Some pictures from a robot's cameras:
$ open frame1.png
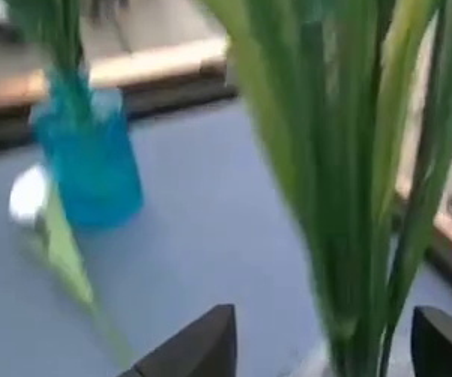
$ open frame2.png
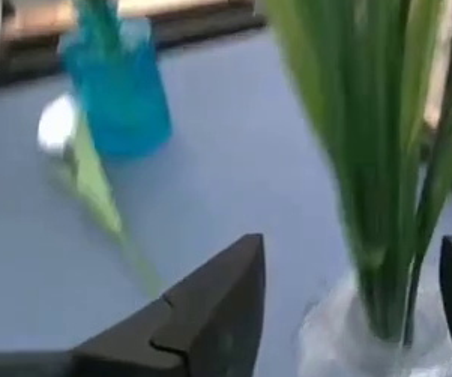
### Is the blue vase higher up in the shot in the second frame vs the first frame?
yes

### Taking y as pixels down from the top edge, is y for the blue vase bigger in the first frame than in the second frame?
yes

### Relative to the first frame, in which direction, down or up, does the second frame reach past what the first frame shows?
down

